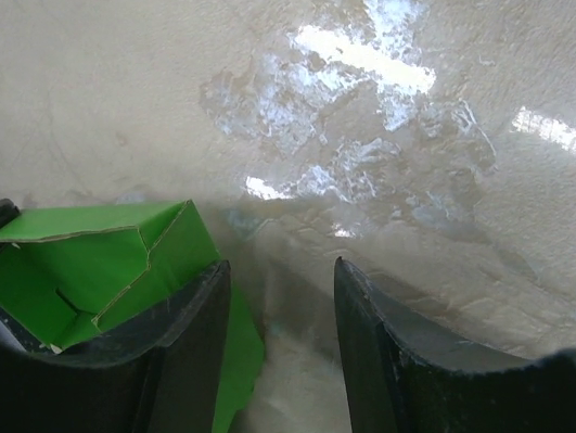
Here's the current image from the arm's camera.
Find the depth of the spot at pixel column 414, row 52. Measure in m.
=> 0.148 m
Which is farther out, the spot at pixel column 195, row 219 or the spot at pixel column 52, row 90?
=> The spot at pixel column 52, row 90
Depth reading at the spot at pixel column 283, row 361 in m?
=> 0.180 m
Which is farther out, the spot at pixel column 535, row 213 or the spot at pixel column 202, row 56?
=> The spot at pixel column 202, row 56
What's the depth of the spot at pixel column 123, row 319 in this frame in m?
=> 0.118 m
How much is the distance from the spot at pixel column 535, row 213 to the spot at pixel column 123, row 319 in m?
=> 0.127 m
